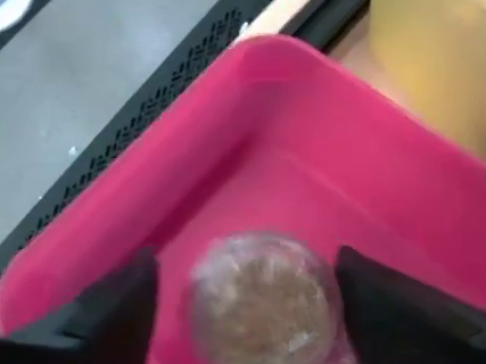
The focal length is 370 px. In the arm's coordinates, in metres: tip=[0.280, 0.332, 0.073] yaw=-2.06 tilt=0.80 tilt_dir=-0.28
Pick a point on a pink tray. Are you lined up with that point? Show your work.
Pink tray: at (281, 151)
Spot straight below the gripper: (245, 268)
Offset right in the picture ≈ 0.014 m
Offset up in the picture ≈ 0.065 m
Picture right, in the arm's axes = (cos(yaw), sin(yaw)) = (cos(-2.06), sin(-2.06)) = (-0.470, -0.883)
Picture up, in the arm's axes = (-sin(yaw), cos(yaw)) = (0.883, -0.470)
Move = offset right × picture right + offset up × picture up = 0.014 × (-0.470, -0.883) + 0.065 × (0.883, -0.470) = (0.051, -0.043) m
Target = tip + move = (0.280, 0.332) + (0.051, -0.043) = (0.331, 0.289) m
Distance to move = √(0.051² + (-0.043)²) = 0.067 m
Lined up (within 0.02 m)? 0.067 ≥ 0.02, so no
